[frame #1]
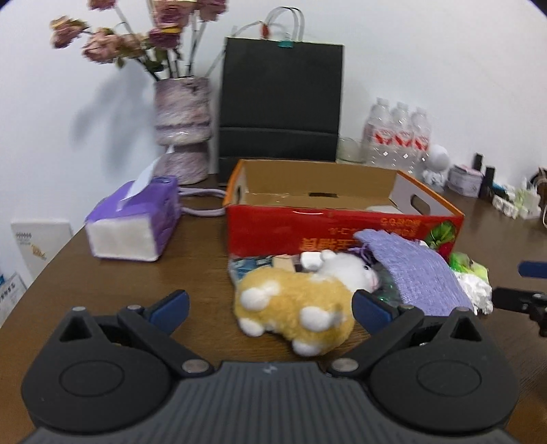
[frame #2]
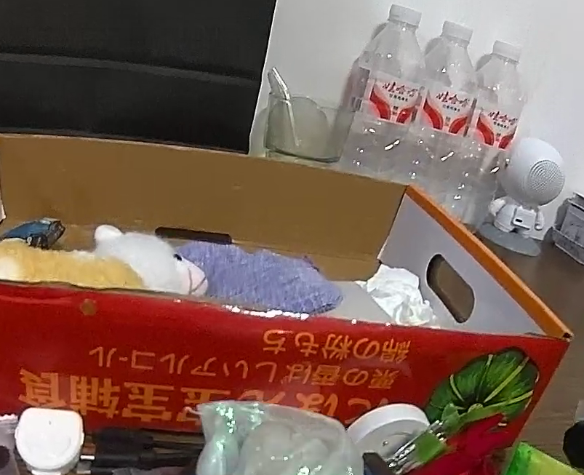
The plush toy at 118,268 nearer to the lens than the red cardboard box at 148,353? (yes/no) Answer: no
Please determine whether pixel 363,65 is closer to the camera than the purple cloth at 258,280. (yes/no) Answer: no
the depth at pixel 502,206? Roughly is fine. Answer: roughly 63 cm
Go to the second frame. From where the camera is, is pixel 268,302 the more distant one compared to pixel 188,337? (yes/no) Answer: yes
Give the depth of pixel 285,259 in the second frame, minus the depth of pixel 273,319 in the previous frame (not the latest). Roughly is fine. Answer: 15 cm
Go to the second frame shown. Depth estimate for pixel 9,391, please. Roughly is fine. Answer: roughly 19 cm
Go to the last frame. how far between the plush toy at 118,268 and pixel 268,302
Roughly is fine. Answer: roughly 8 cm
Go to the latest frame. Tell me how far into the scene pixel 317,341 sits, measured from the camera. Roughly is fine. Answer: roughly 20 cm
